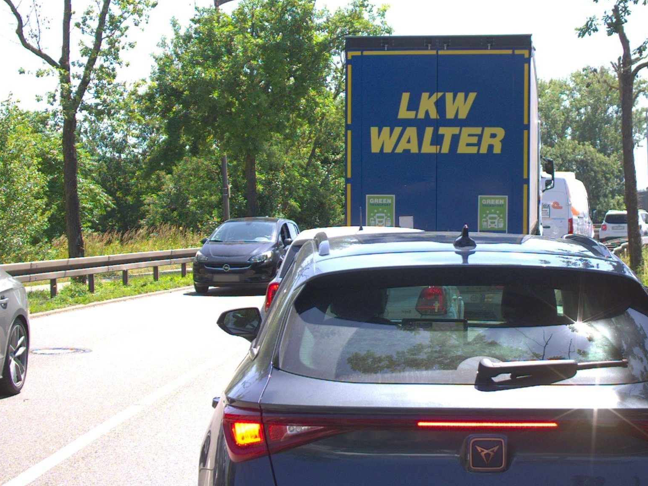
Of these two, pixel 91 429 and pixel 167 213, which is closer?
pixel 91 429

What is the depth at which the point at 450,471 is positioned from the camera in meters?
3.92

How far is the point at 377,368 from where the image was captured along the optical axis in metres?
4.07

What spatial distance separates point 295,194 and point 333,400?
163 feet

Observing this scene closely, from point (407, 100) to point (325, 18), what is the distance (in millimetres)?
19853

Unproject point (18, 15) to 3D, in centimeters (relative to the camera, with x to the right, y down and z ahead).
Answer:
(-585, -434, 2775)

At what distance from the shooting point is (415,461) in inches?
153

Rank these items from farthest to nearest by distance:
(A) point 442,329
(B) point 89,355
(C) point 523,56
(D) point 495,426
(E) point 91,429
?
(C) point 523,56 → (B) point 89,355 → (E) point 91,429 → (A) point 442,329 → (D) point 495,426

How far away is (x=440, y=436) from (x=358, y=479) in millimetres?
271

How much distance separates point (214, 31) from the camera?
40.1m

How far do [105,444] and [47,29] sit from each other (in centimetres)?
1920

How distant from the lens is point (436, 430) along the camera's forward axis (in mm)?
3809

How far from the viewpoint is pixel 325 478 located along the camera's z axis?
13.2 feet

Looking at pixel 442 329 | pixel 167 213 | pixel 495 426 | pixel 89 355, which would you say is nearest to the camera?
pixel 495 426

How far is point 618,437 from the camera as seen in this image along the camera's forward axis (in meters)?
3.95

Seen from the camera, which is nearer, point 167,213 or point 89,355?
point 89,355

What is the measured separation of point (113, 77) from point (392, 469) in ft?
80.6

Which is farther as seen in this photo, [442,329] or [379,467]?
[442,329]

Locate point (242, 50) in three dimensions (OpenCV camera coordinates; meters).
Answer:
(-2.27, -5.30, 40.10)

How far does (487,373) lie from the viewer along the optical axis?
4.18 metres

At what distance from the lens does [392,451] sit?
12.8ft

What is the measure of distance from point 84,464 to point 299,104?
32.6 m

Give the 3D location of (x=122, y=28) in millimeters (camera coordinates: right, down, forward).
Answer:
(-3959, -4179, 28378)
